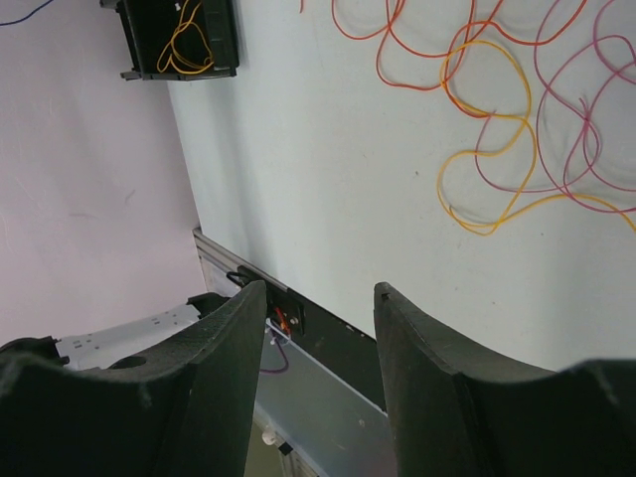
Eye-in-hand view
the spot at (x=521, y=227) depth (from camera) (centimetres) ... 32.3
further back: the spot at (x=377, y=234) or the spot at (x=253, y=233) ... spot at (x=253, y=233)
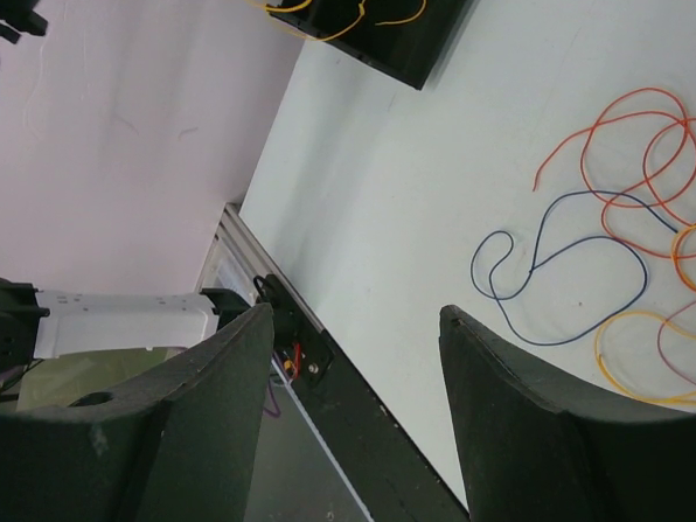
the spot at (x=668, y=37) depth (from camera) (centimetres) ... 35.9
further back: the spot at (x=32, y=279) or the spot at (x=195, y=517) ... spot at (x=32, y=279)
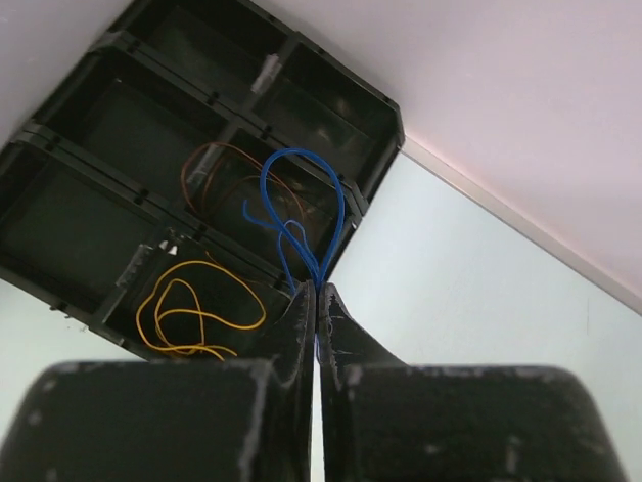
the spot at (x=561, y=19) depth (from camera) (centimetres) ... 31.8
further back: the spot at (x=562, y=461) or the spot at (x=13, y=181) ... spot at (x=13, y=181)
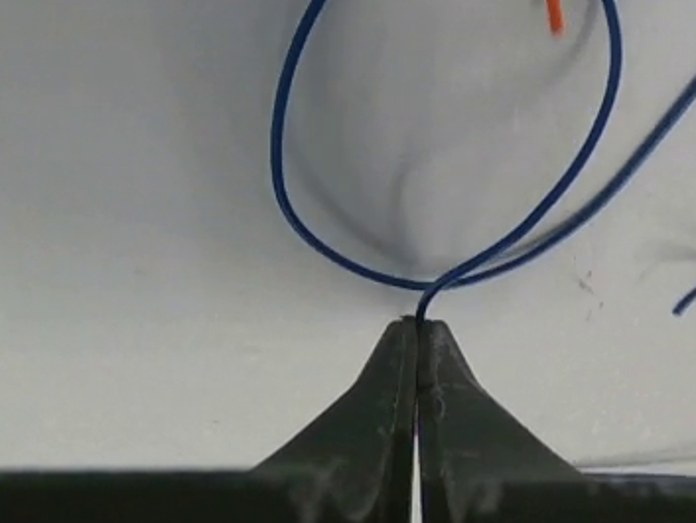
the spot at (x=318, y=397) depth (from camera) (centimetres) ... 17.5
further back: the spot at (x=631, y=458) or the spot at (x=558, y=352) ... spot at (x=631, y=458)
